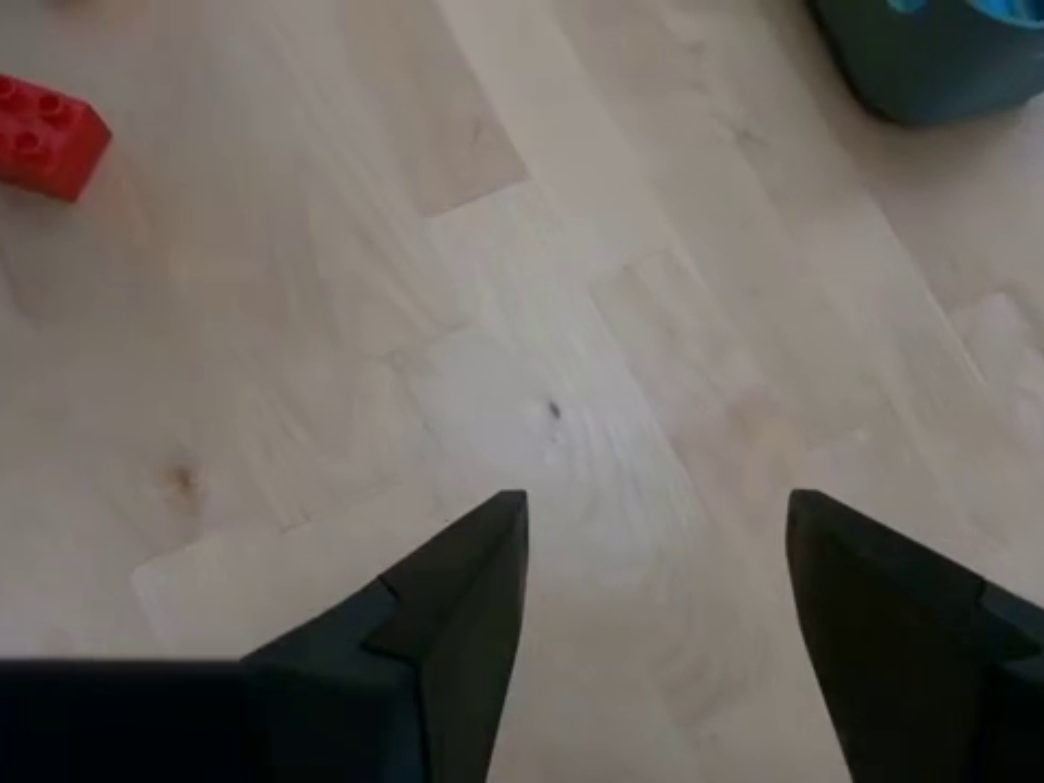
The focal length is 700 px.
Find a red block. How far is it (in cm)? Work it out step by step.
Location: (33, 138)
Opposite edges: (16, 186), (48, 89)
Apparent size = sqrt((48 - 16)^2 + (186 - 89)^2) = 102 px
Actual size: about 3.7 cm
Depth = focal length * actual size / apparent size = 700 * 3.7 / 102 = 25.4 cm
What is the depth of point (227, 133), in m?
0.28
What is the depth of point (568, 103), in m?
0.30
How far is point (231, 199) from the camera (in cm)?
26.9
